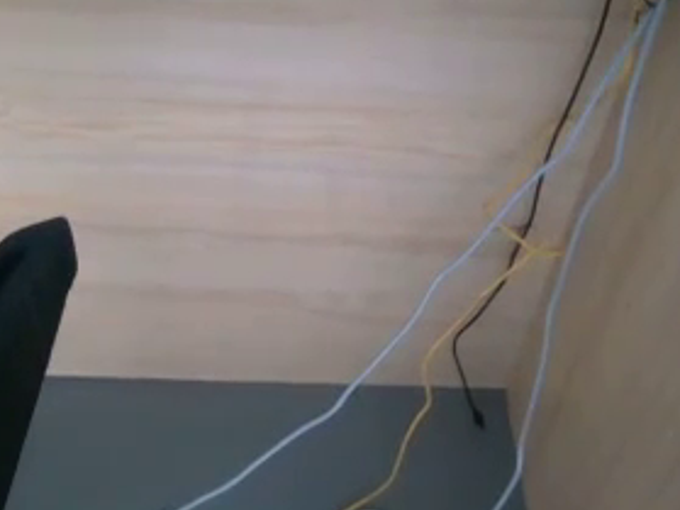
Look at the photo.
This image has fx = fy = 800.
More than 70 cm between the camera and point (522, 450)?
yep

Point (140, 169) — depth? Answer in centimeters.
~98.7 cm

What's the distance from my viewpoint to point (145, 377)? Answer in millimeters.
~1261 mm

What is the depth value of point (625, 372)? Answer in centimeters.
~87.8 cm

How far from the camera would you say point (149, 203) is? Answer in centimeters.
~102.2 cm

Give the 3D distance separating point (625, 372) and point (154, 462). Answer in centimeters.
~66.0 cm

